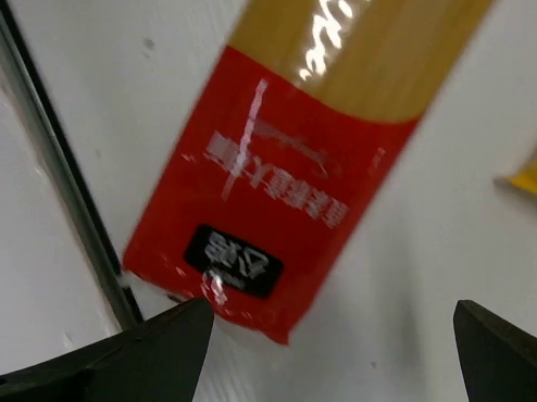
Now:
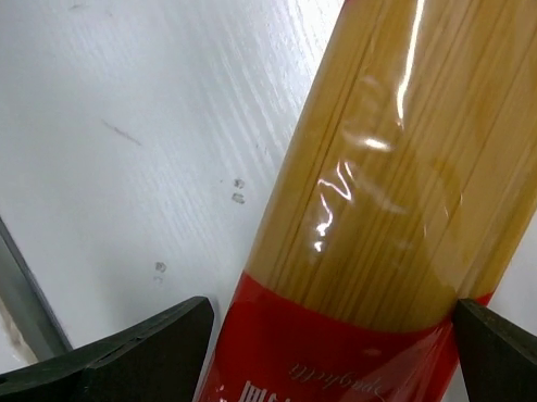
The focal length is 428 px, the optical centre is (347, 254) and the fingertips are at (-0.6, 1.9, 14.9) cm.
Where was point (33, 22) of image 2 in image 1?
out of view
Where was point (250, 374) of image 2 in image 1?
[219, 125]
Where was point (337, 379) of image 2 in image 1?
[293, 143]
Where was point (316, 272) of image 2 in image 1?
[290, 49]
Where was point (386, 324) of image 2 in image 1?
[350, 108]
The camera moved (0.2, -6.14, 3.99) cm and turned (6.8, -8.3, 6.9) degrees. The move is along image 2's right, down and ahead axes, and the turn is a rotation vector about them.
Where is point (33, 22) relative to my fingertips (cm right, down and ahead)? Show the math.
Match in image 1: out of view, so can't triangulate
Depth by eye ≈ 13.9 cm
Right of the camera ≈ -10.4 cm
Down from the camera ≈ -7.6 cm
From the fingertips = (right, down, depth) − fingertips = (-10.4, -7.6, 13.9) − (-0.6, 1.9, 14.9) = (-9.8, -9.5, -1.0) cm
Would the fingertips close on that exact spot? no
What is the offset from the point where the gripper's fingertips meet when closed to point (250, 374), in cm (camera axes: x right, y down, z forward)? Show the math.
Match in image 1: (219, 125)
Lens distortion: small
Corrected for the turn = (219, 125) rotated by (-6.8, 8.3, -6.9) degrees = (276, 194)
Disparity in y = 194 − 374 = -180 px
Pixels from centre = 194 − 254 = -60 px
Depth = (focal length × move down − pixels from centre × move ahead) / disparity = (428 × (-6.14) − (-60) × 3.99) / (-180) = (-2627.92 − (-239.4)) / (-180) = -2388.52 / (-180) = 13.3 cm
Right of the camera = (x − centre x) × depth / focal length = (250 − 347) × 13.3 / 428 = -3.0 cm
Down from the camera = (y − centre y) × depth / focal length = (374 − 254) × 13.3 / 428 = 3.7 cm
From the fingertips = (right, down, depth) − fingertips = (-3.0, 3.7, 13.3) − (-0.6, 1.9, 14.9) = (-2.4, 1.8, -1.6) cm
Would the fingertips close on that exact spot? maybe
